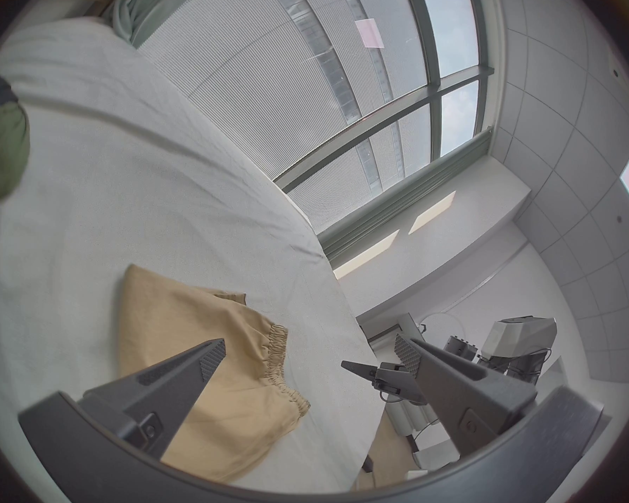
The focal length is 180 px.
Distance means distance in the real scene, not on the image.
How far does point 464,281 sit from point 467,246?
2.536 feet

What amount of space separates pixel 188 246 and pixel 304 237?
0.824 meters

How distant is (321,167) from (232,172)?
84.5 centimetres

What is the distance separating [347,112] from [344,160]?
377 millimetres

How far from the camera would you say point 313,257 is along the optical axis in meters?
0.989

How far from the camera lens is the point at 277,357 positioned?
0.267 metres

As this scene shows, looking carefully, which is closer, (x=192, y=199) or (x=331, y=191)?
(x=192, y=199)

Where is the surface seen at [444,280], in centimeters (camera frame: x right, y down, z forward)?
(179.2, 39.8, 220.1)

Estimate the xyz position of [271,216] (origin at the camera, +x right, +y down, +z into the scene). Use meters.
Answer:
(-0.186, -0.152, 0.759)

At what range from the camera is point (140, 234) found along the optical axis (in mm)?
197

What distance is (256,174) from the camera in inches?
37.90

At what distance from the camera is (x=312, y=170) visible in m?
1.313

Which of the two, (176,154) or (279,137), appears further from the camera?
(279,137)

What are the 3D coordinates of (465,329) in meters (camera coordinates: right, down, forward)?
(1.997, 1.033, 1.887)

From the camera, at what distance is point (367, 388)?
1.935 feet

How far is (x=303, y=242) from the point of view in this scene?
1003 mm

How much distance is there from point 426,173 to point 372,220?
30.64 inches

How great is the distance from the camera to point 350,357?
0.637 m

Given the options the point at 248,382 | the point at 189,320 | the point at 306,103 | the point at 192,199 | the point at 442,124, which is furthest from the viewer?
the point at 442,124

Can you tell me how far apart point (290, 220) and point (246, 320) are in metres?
0.811

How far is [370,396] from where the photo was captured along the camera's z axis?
57.1 centimetres

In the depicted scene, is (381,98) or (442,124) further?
(442,124)

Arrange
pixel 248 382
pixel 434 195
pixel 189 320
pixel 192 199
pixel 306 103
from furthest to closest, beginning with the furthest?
pixel 434 195 → pixel 306 103 → pixel 192 199 → pixel 248 382 → pixel 189 320
